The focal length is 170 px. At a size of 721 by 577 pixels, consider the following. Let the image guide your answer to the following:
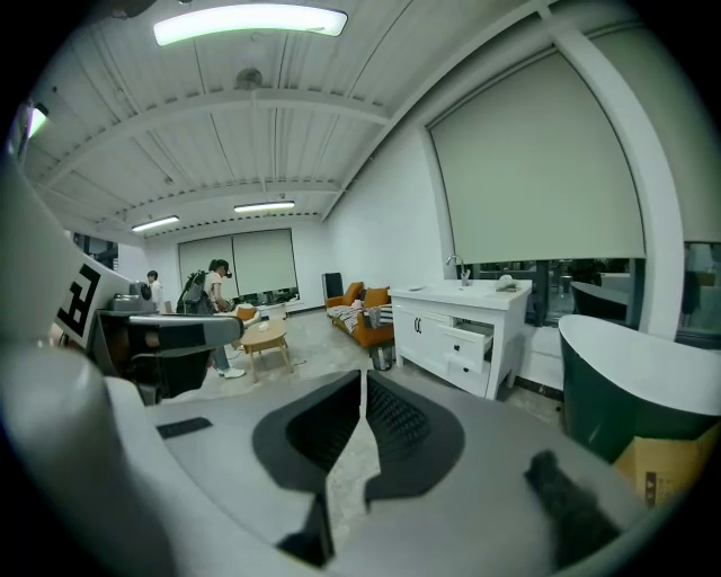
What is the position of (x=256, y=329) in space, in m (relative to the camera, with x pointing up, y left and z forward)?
(-0.528, 1.379, 1.921)

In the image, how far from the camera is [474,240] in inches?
54.16

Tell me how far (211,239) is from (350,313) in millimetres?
4851

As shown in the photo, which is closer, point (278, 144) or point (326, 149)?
point (278, 144)

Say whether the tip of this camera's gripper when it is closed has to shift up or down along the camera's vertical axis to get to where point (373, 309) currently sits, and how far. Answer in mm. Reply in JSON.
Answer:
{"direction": "down", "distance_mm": 186}

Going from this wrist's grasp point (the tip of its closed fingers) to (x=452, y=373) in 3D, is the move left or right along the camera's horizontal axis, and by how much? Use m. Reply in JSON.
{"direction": "right", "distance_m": 0.614}

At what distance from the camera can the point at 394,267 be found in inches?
89.48

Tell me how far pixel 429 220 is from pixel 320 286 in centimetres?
408.7

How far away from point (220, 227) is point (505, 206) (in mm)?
6122

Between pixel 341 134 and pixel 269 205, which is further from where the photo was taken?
pixel 269 205

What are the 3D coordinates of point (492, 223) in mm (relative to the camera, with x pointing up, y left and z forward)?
(543, -1077, 1188)

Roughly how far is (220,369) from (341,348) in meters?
1.60

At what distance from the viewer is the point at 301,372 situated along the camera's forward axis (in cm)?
172.4

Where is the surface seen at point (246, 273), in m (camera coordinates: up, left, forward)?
(0.431, 3.457, 4.371)

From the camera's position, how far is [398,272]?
221.5cm

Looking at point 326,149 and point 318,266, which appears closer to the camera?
point 326,149

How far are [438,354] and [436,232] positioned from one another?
1.12 metres

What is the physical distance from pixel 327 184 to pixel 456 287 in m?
3.21

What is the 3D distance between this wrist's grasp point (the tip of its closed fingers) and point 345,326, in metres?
2.31

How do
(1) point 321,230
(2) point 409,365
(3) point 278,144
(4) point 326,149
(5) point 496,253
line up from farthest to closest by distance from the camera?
(1) point 321,230 → (4) point 326,149 → (3) point 278,144 → (2) point 409,365 → (5) point 496,253

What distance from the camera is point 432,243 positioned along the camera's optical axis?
64.25 inches

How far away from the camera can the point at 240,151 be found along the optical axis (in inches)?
66.59

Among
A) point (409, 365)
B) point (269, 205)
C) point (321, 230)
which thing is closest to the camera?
point (409, 365)

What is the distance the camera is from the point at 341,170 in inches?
111.45

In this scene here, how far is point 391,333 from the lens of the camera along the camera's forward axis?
1973 millimetres

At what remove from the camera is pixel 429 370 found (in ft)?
4.05

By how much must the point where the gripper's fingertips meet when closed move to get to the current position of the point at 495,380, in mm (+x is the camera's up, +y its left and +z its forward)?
(-470, -744, 650)
